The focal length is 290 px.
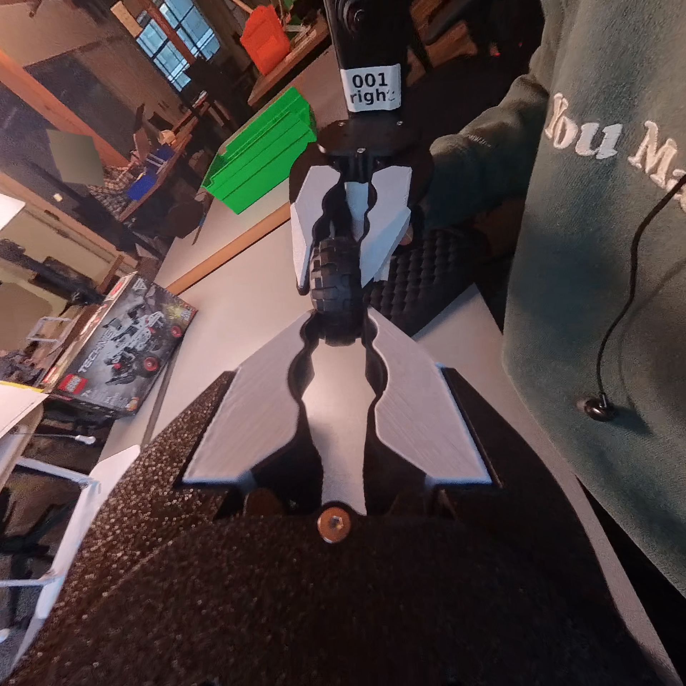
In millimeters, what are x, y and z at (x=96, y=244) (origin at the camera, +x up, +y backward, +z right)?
(1358, -3986, -3411)

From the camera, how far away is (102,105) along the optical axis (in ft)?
11.728

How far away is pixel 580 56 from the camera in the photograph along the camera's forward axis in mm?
136

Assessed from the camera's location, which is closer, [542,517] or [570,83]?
[542,517]

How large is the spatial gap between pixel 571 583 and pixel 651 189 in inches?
6.08

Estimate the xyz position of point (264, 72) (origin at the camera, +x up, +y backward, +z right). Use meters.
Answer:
(2.234, -2.375, -0.647)

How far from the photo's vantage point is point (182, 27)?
415.3cm

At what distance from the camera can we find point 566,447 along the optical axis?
0.190 m

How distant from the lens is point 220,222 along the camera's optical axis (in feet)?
2.691

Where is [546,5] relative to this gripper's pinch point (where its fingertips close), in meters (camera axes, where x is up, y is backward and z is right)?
(0.224, -0.051, 0.144)

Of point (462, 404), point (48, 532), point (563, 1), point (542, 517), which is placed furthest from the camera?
point (48, 532)

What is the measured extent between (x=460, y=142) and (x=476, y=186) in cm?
4.3

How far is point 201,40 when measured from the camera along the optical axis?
423.7 cm

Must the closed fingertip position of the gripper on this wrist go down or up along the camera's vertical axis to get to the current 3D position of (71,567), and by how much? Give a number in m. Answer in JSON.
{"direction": "down", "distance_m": 0.054}

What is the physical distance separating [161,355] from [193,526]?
0.675 meters

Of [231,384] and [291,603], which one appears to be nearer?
[291,603]

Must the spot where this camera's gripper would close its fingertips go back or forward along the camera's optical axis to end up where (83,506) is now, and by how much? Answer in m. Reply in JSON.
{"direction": "forward", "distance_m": 0.354}

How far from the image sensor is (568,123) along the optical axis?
0.497ft

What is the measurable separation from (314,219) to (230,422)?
133mm

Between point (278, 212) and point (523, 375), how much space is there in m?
0.602

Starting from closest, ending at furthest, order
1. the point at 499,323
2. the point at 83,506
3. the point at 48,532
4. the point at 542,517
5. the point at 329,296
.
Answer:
the point at 542,517
the point at 329,296
the point at 499,323
the point at 83,506
the point at 48,532

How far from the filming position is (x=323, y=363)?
14.88 inches

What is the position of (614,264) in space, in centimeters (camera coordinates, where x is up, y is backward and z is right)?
(3.9, -14.4, 13.6)

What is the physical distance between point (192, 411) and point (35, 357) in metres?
2.167

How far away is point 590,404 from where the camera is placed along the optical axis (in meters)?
0.168

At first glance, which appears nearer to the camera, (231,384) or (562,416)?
(231,384)

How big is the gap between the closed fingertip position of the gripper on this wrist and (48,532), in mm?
2890
